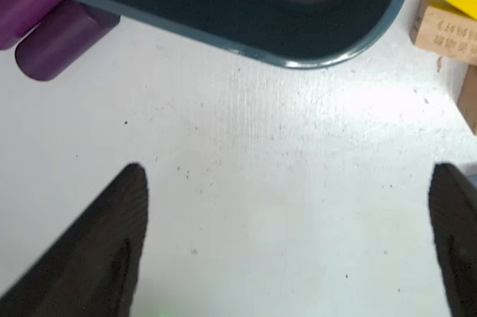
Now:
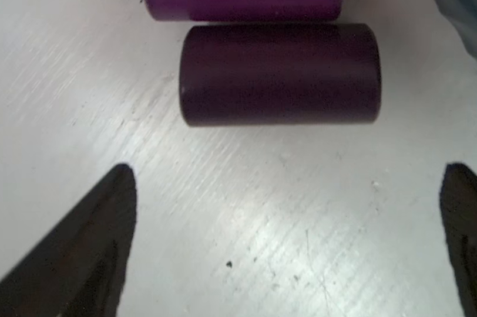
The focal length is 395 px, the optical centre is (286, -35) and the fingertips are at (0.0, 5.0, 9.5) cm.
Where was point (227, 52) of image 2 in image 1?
[33, 45]
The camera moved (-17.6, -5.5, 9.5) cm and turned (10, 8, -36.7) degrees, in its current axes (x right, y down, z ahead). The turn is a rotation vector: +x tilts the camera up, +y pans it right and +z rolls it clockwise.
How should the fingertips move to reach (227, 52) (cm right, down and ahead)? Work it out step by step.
Same point in image 1: (33, 45)
Lens distortion: small
With the camera's turn undone = (33, 45) rotated by (-10, -8, 36.7) degrees = (-74, -84)
Parallax in x = -74 - 227 = -301 px
Pixels from centre = -74 - 286 = -360 px
Depth = (focal length × move right - pixels from centre × move ahead) / parallax = (395 × (-17.6) - (-360) × 9.5) / (-301) = (-6952 - (-3420)) / (-301) = -3532 / (-301) = 11.7 cm
Right of the camera ≈ -1.8 cm
Down from the camera ≈ 2.4 cm
From the fingertips = (right, down, depth) - fingertips = (-1.8, 2.4, 11.7) - (0.0, 5.0, 9.5) = (-1.8, -2.6, 2.2) cm
Between the fingers? no
